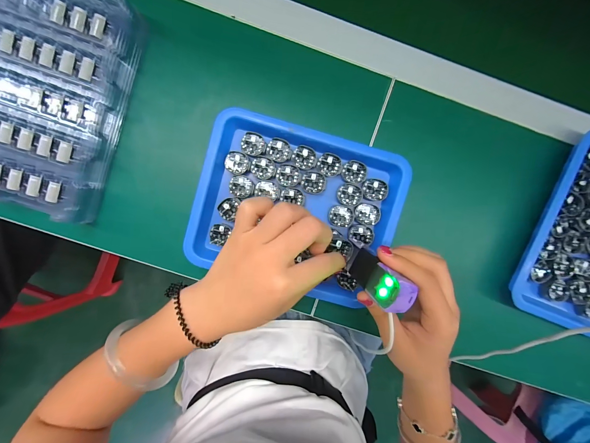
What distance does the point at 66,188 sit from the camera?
270mm

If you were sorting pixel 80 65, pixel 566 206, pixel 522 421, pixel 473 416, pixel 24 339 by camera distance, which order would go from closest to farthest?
pixel 80 65 < pixel 566 206 < pixel 522 421 < pixel 473 416 < pixel 24 339

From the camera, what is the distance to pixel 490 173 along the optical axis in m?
0.326

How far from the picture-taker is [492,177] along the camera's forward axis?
1.070ft

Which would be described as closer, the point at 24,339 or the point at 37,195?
the point at 37,195

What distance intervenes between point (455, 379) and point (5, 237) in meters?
1.629

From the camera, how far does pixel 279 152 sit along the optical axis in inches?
11.44

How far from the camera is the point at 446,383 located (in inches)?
9.48

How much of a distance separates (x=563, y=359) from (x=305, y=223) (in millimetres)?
901

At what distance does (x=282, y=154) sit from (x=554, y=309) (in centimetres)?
36.4

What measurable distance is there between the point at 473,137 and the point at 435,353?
0.263 meters

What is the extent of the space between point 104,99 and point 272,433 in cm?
36.1

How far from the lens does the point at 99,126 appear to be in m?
0.273

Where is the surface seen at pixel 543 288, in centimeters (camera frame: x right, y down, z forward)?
(29.8, 8.0, 30.9)

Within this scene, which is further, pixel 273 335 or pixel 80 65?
pixel 273 335

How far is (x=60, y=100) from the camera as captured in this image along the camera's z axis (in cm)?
26.5

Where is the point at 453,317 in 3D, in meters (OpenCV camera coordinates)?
(0.124, 0.075, 0.202)

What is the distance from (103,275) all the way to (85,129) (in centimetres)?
80.6

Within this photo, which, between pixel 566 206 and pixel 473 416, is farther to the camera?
pixel 473 416

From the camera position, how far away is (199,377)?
1.094 ft

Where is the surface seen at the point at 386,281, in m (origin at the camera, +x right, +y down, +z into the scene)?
(0.068, 0.045, 0.193)

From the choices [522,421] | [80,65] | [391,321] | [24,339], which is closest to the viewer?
[391,321]

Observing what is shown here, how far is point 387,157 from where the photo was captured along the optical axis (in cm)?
28.1
